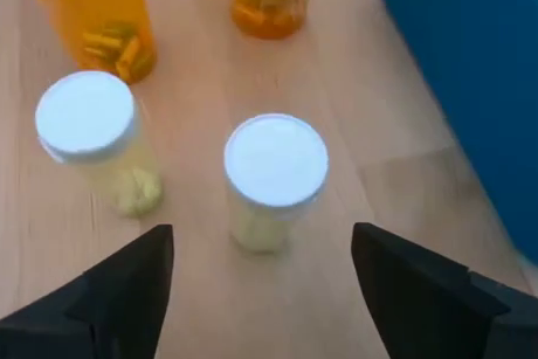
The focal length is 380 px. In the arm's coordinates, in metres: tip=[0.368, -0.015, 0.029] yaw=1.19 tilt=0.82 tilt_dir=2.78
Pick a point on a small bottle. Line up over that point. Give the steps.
Small bottle: at (89, 122)
Going straight down, the gripper lands at: (272, 244)
Gap right in the picture ≈ -0.047 m
Gap up in the picture ≈ 0.024 m
Picture right, in the arm's axes = (cos(yaw), sin(yaw)) = (cos(1.19), sin(1.19)) = (0.372, 0.928)
Picture up, in the arm's axes = (-sin(yaw), cos(yaw)) = (-0.928, 0.372)
Move = gap right × picture right + gap up × picture up = -0.047 × (0.372, 0.928) + 0.024 × (-0.928, 0.372) = (-0.040, -0.035) m
Goal = tip + move = (0.368, -0.015) + (-0.040, -0.035) = (0.328, -0.050) m
Distance to move = √((-0.040)² + (-0.035)²) = 0.053 m
Lined up already (within 0.02 m)? 0.053 ≥ 0.02, so no
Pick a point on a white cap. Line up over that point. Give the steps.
White cap: at (276, 150)
Going straight down, the gripper lands at: (272, 244)
Gap right in the picture ≈ 0.001 m
Gap up in the picture ≈ 0.017 m
Picture right, in the arm's axes = (cos(yaw), sin(yaw)) = (cos(1.19), sin(1.19)) = (0.372, 0.928)
Picture up, in the arm's axes = (-sin(yaw), cos(yaw)) = (-0.928, 0.372)
Move = gap right × picture right + gap up × picture up = 0.001 × (0.372, 0.928) + 0.017 × (-0.928, 0.372) = (-0.015, 0.007) m
Goal = tip + move = (0.368, -0.015) + (-0.015, 0.007) = (0.353, -0.008) m
Distance to move = √((-0.015)² + 0.007²) = 0.017 m
Lined up already (within 0.02 m)? 0.017 < 0.02, so yes
